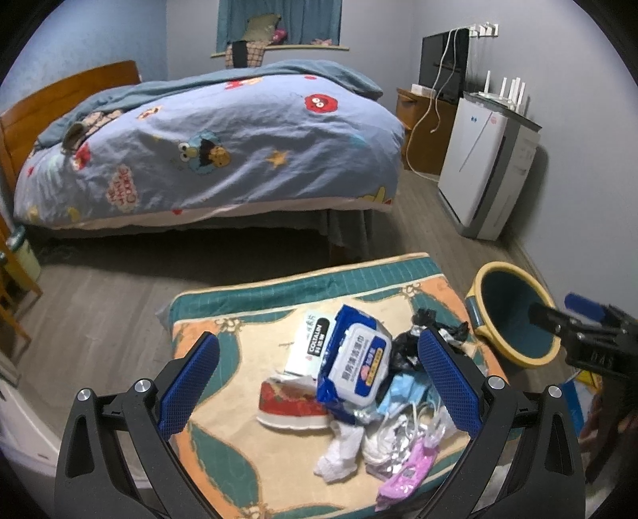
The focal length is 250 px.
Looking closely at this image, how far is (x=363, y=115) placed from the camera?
0.47 m

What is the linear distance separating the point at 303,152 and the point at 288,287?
11.48 inches

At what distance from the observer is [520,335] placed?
1.484 ft

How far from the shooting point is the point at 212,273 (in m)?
0.74

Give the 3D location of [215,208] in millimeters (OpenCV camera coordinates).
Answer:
(-263, -139, 571)

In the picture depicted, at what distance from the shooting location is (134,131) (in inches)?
19.46

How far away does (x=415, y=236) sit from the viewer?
0.92 metres

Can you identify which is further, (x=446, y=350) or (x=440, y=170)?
(x=440, y=170)

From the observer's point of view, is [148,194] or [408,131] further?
[408,131]

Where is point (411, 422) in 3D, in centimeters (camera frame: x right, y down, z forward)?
(11.9, 20.6, 25.4)

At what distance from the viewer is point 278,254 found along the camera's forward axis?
0.81 m

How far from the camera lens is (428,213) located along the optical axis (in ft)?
3.46

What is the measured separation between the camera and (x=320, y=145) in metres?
0.48

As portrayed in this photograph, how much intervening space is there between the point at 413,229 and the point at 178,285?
90.4 centimetres

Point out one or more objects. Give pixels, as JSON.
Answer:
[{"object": "patterned cushion", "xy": [223, 359]}]

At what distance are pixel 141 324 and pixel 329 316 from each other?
601mm

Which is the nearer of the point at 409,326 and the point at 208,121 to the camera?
the point at 409,326

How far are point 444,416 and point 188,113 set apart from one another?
0.83 metres
